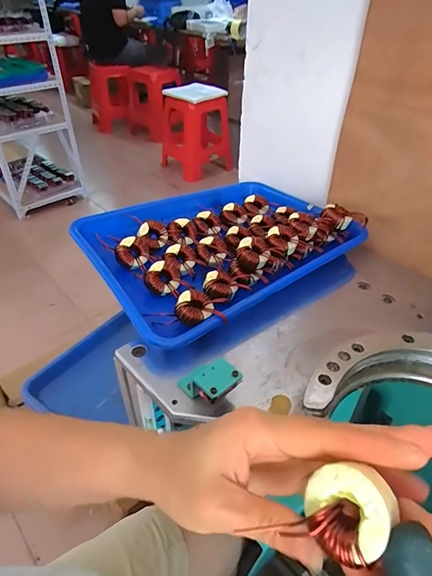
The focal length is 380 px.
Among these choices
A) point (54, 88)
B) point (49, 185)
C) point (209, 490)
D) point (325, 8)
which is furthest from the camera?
point (49, 185)

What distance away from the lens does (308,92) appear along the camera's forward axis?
608 mm

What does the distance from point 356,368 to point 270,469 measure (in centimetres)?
16.1

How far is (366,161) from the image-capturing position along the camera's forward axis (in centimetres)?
49.1

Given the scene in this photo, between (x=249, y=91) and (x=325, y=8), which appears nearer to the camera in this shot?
(x=325, y=8)

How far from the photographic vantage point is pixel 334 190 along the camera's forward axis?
0.543 m

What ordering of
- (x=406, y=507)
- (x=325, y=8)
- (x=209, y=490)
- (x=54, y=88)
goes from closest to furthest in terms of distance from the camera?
(x=406, y=507), (x=209, y=490), (x=325, y=8), (x=54, y=88)

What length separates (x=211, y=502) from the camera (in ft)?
0.642

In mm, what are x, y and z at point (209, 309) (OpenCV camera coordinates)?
(-7, 22, 393)

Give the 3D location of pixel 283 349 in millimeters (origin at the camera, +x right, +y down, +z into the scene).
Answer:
(69, 63, 397)

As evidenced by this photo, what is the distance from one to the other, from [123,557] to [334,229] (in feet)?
1.559

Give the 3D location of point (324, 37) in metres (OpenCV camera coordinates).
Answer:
(0.156, -0.358, 0.551)

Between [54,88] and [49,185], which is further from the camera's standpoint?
[49,185]

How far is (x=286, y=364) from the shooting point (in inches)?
15.00

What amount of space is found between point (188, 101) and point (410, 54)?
252.2 cm

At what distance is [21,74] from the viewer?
206.2 cm

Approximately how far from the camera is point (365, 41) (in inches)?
16.98

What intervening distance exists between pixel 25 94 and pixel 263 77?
6.482 feet

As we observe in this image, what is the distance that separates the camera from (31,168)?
7.913ft

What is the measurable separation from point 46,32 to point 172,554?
2368 mm

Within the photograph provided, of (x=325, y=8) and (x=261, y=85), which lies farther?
(x=261, y=85)

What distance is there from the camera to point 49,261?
6.693 feet

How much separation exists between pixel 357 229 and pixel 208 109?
251.8cm
